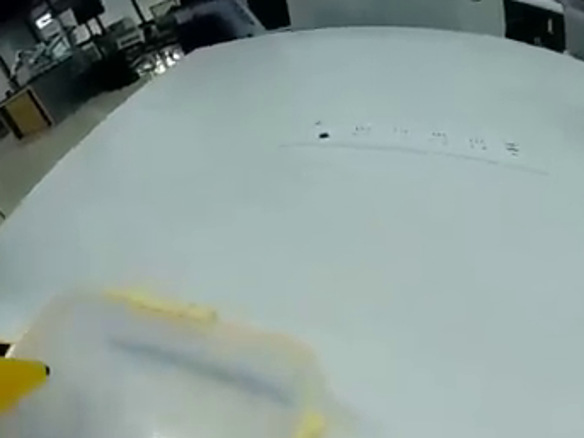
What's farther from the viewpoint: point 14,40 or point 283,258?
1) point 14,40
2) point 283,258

1) point 14,40

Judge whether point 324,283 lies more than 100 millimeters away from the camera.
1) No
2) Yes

2) Yes

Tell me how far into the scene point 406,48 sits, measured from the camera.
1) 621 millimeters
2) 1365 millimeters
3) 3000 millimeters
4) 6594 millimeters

1) 621 millimeters

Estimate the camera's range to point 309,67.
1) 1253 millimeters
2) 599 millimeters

2) 599 millimeters

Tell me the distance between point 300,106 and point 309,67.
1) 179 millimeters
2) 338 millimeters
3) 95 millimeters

1) 179 millimeters

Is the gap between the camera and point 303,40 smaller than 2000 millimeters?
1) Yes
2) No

1) Yes

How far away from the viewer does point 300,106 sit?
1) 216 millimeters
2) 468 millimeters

2) 468 millimeters

